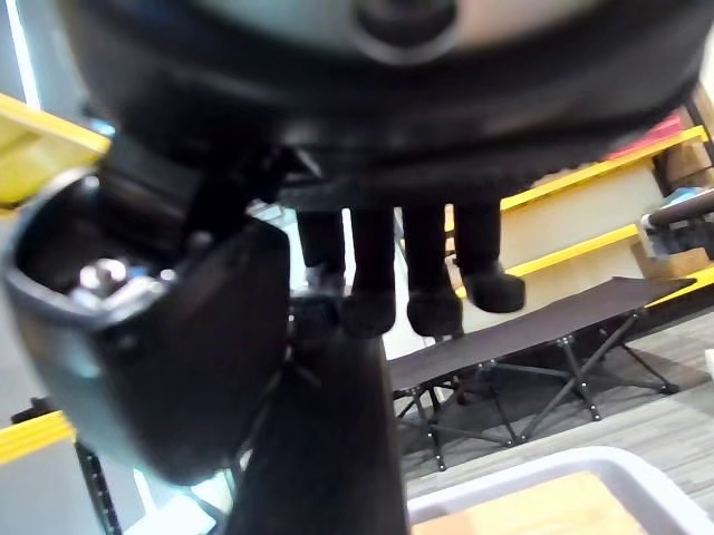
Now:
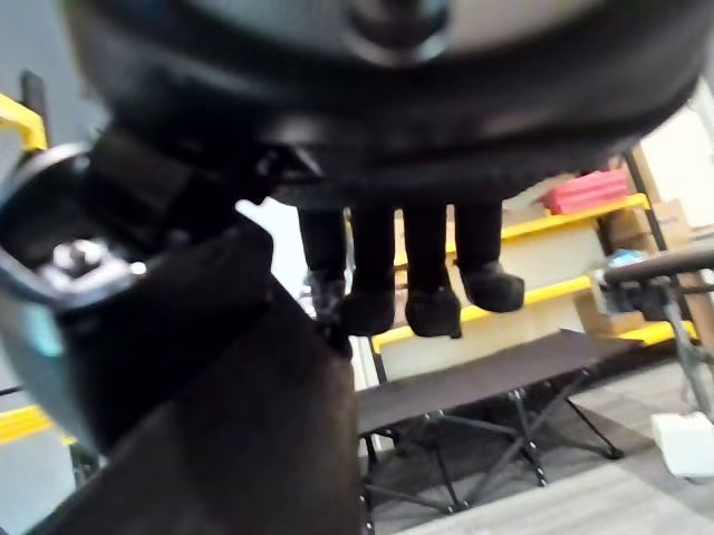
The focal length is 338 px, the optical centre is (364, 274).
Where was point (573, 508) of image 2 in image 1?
[625, 438]
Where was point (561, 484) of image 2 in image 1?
[615, 417]
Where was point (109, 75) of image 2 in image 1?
on the gripper
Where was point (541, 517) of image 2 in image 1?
[594, 446]
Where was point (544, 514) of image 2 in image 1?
[597, 443]
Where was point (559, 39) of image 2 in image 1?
on the gripper
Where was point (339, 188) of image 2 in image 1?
on the gripper
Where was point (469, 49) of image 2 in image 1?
on the gripper
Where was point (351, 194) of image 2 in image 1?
on the gripper
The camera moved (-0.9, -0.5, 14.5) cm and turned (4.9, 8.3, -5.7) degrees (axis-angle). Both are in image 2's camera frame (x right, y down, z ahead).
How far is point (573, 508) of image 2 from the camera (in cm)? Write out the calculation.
Same point in image 1: (625, 438)
Lens distortion: small
With the camera's turn undone = (625, 438) rotated by (-4.9, -8.3, 5.7) degrees = (547, 480)
Shift in y = 480 - 508 = -28 px
Pixels from centre = 480 - 274 = 206 px
Depth = (focal length * move down - pixels from centre * move ahead) / shift = (338 * (-0.5) - 206 * 14.5) / (-28) = (-169 - 2987) / (-28) = -3156 / (-28) = 112.7 cm
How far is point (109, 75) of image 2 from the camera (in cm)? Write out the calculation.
Same point in image 1: it moves with the camera, so can't triangulate
Depth by eye ≈ 4.6 cm
